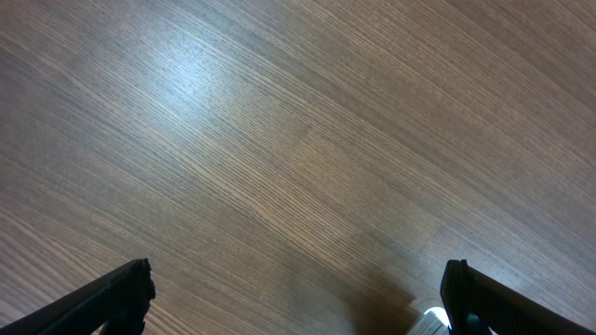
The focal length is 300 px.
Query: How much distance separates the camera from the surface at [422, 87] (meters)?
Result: Approximately 0.298 m
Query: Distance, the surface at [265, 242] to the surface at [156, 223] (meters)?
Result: Approximately 0.102 m
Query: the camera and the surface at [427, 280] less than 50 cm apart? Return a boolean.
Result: True
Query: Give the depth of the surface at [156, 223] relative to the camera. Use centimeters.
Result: Approximately 27.9 cm
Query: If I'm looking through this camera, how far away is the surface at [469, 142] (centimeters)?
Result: Approximately 30.4 cm
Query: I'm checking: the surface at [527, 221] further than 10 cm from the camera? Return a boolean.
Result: True
